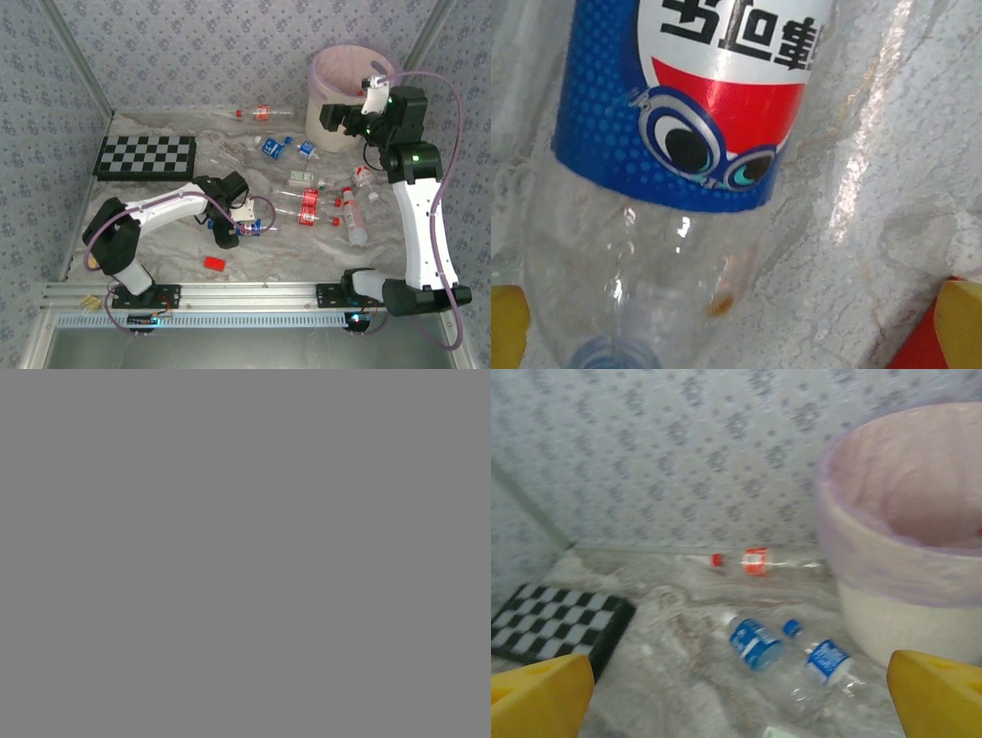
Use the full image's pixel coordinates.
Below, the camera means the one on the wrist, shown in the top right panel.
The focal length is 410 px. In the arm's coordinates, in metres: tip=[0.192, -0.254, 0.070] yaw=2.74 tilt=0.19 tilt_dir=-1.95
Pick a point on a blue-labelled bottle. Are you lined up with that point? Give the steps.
Blue-labelled bottle: at (699, 58)
Where the gripper would land: (730, 211)
Error right in the picture ≈ -0.005 m
Error up in the picture ≈ 0.055 m
Picture right, in the arm's axes = (cos(yaw), sin(yaw)) = (cos(2.74), sin(2.74)) = (-0.920, 0.391)
Picture up, in the arm's axes = (-sin(yaw), cos(yaw)) = (-0.391, -0.920)
Move = error right * picture right + error up * picture up = -0.005 * (-0.920, 0.391) + 0.055 * (-0.391, -0.920) = (-0.017, -0.053) m
New position = tip + move = (0.192, -0.254) + (-0.017, -0.053) = (0.175, -0.307) m
Distance to move = sqrt((-0.017)^2 + (-0.053)^2) = 0.056 m
Lined up (within 0.02 m)? 0.056 >= 0.02, so no
